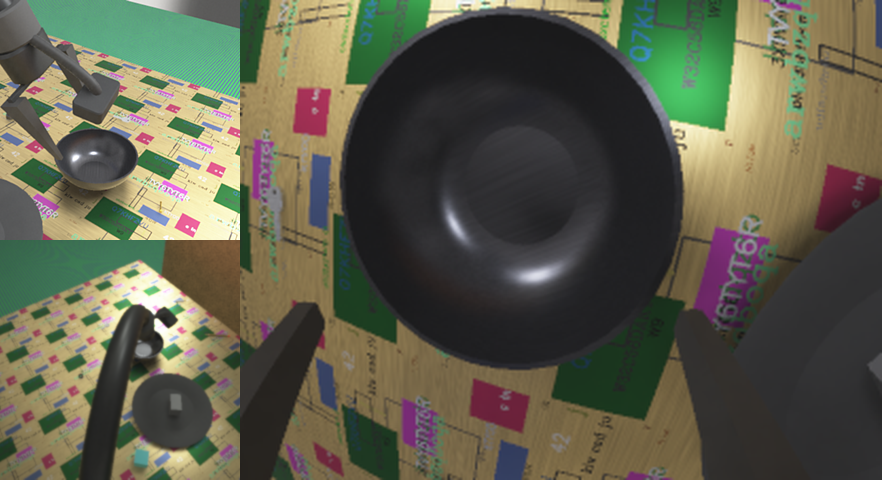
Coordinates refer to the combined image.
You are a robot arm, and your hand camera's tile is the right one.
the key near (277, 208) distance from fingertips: 0.225 metres
